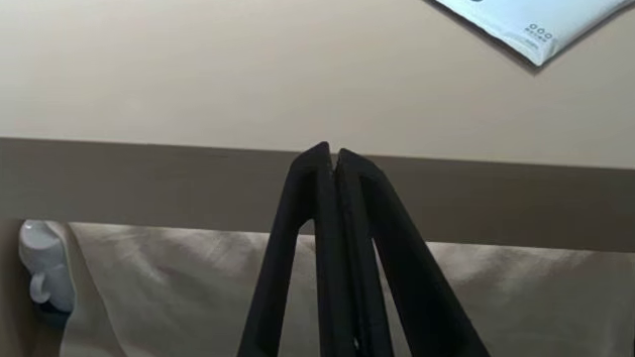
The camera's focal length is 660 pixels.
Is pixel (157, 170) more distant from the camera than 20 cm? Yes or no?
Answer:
yes
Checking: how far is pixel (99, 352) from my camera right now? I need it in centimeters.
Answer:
77.4 cm
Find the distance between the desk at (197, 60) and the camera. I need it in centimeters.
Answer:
42.0 cm
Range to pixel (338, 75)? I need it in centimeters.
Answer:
41.5 cm
